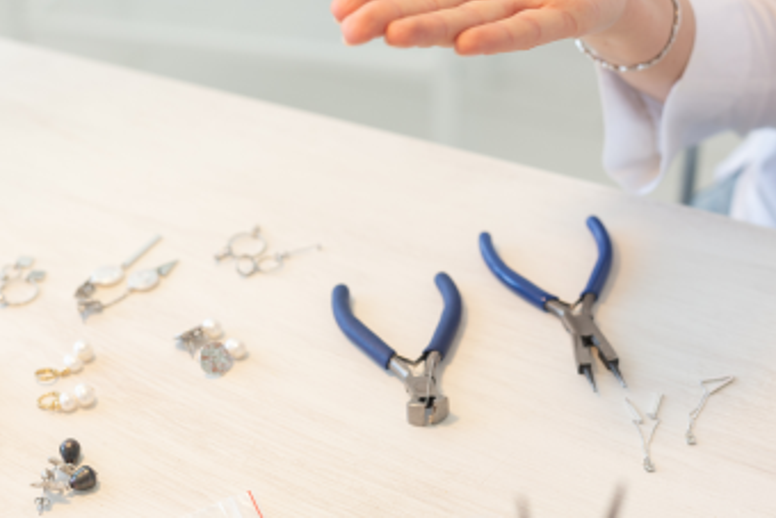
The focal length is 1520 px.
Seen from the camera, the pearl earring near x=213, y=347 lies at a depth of 82 cm.
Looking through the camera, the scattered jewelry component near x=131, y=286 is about 86 cm away.
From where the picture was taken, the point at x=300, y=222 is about 92 cm away.
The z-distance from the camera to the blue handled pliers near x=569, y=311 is 83 cm.
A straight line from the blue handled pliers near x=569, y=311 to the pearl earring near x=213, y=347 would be 19 cm long.
